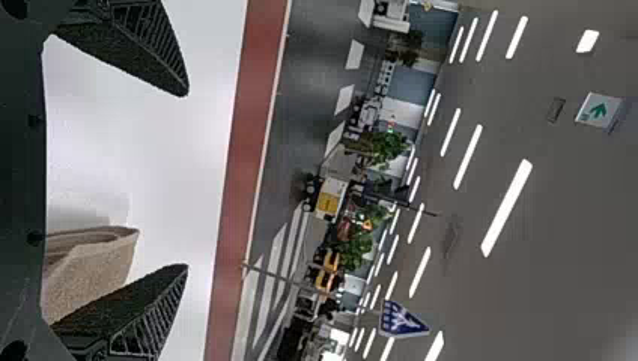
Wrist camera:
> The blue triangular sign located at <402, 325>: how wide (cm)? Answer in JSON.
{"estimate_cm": 36.3}
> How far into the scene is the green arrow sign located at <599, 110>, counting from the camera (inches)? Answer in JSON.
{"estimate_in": 94.4}
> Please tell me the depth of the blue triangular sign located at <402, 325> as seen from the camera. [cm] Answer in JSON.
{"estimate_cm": 281.4}
